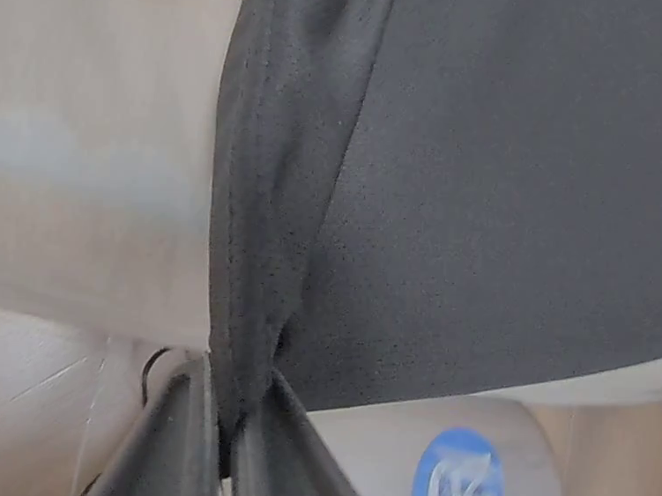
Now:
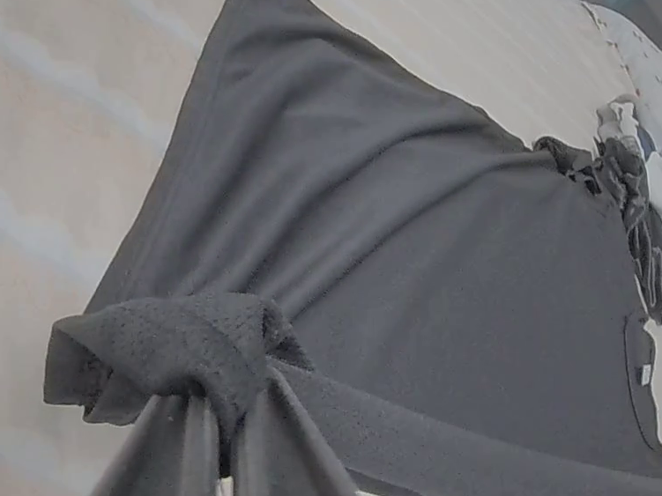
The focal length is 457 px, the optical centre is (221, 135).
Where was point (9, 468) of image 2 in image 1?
[122, 220]
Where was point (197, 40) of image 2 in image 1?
out of view
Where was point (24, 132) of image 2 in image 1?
out of view
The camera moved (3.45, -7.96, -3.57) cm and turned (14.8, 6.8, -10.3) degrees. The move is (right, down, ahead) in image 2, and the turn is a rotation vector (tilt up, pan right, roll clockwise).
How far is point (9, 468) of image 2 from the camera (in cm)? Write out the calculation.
In image 1: (122, 220)
Lens distortion: too large to triangulate
Depth ≈ 13.6 cm
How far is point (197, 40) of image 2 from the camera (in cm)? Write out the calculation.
In image 1: out of view, so can't triangulate
Depth ≈ 28.0 cm
